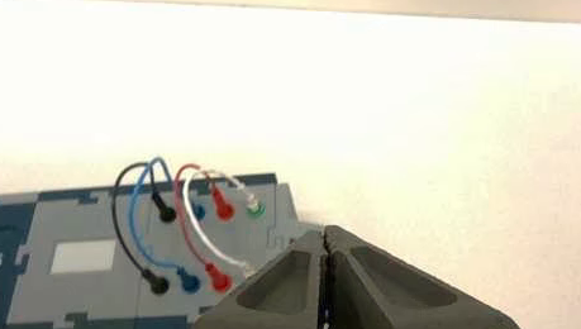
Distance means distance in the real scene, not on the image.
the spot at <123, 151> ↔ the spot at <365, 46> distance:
11 inches.
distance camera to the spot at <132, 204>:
16 inches.
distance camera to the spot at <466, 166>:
20 inches.
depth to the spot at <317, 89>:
22 inches.
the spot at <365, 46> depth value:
23 inches.
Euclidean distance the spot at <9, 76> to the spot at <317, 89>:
15 inches.
